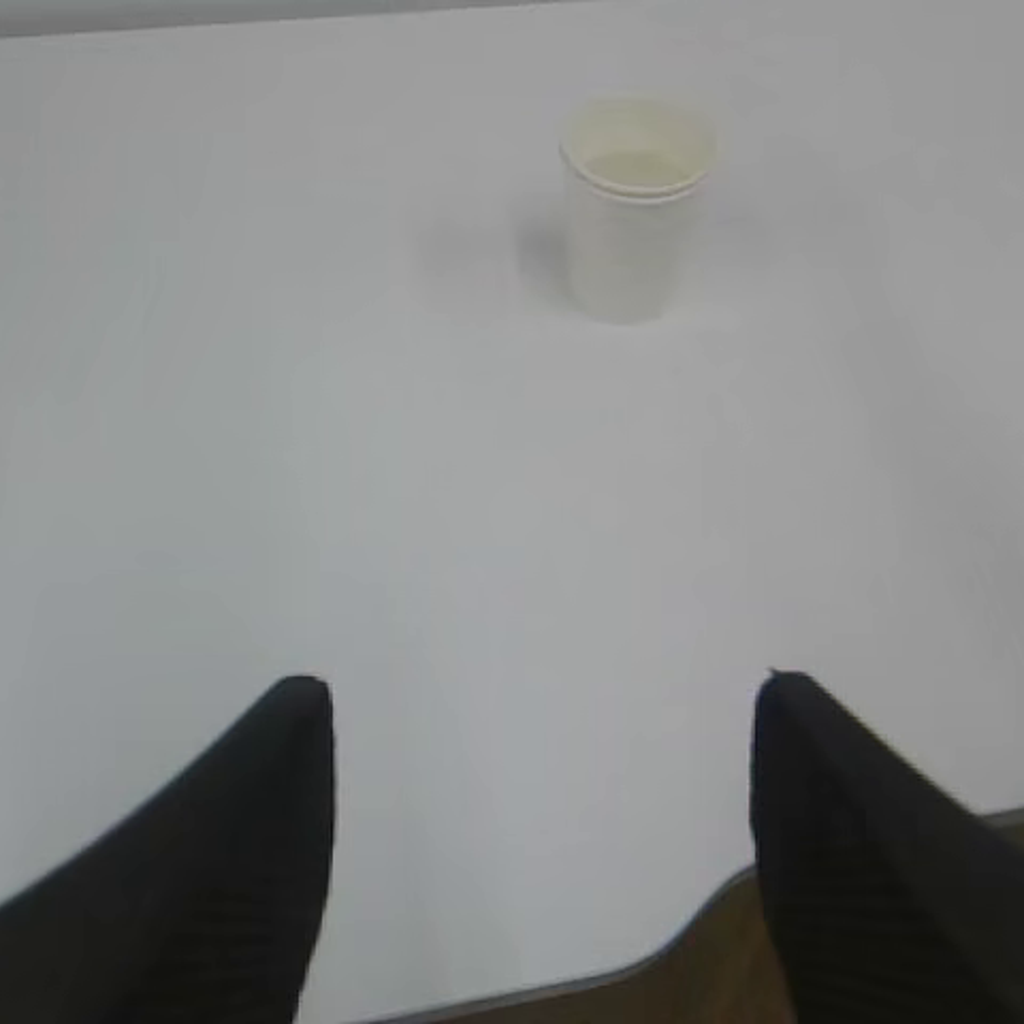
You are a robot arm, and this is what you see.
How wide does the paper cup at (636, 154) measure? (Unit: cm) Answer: Somewhere near 6 cm.
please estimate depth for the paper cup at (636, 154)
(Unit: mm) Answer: The paper cup at (636, 154) sits about 481 mm away.
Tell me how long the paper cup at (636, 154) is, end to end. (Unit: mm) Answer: I'd guess 100 mm.
